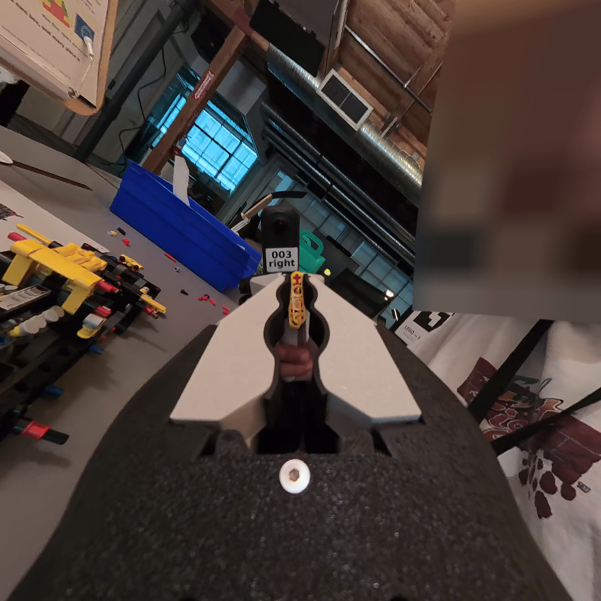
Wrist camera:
Please determine whether the surface at 426,387 is closer to the camera than the surface at 21,576. Yes or no? -> yes
How far from the camera would you say the surface at 44,467 is? -> Somewhere near 12.3 centimetres.
What's the distance from my viewpoint to the surface at 348,136? -> Looks like 347.3 centimetres.
Looking at this photo, what's the depth of the surface at 60,60? -> It's 33.4 centimetres away.
Is the surface at 550,376 at less than 40 centimetres from the camera? Yes or no? -> yes
